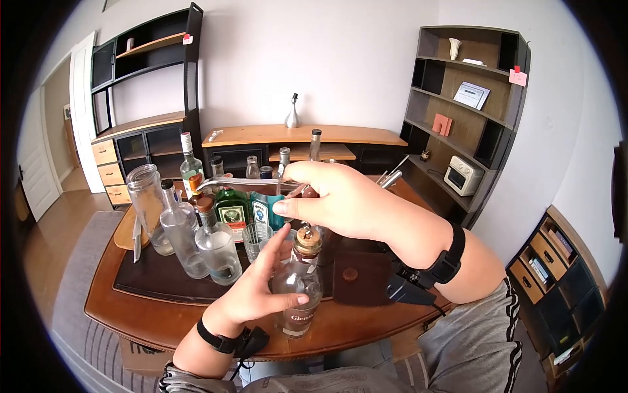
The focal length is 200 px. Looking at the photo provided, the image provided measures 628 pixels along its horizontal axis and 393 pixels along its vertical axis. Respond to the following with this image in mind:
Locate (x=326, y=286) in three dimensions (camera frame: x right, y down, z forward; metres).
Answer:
(0.011, 0.243, 0.476)

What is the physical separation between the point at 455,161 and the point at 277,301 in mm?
1890

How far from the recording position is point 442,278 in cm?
17.7

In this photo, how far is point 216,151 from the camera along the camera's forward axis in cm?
136.7

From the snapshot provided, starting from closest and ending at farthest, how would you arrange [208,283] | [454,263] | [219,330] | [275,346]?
[454,263] < [219,330] < [275,346] < [208,283]

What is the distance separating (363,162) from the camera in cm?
186.5

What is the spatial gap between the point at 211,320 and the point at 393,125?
2.424 meters

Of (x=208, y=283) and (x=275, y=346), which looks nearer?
(x=275, y=346)

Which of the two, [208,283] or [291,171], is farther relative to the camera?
[208,283]

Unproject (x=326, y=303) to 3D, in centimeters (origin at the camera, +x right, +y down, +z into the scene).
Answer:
(1.0, 26.8, 42.8)

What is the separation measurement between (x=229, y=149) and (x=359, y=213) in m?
1.481

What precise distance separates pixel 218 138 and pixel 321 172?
1509mm

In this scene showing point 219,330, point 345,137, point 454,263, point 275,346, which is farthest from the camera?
point 345,137

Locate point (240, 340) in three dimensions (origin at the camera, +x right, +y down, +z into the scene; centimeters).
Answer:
(-12.5, 23.0, 22.8)

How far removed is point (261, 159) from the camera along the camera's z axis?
1535 millimetres

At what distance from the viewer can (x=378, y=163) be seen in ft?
6.392

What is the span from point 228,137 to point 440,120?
1976mm

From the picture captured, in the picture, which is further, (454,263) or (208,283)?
(208,283)

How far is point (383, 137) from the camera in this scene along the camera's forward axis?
6.451ft

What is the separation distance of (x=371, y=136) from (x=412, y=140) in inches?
21.14

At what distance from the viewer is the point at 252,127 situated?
1646mm

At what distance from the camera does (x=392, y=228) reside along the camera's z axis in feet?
0.564

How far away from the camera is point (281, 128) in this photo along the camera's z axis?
1.750 m
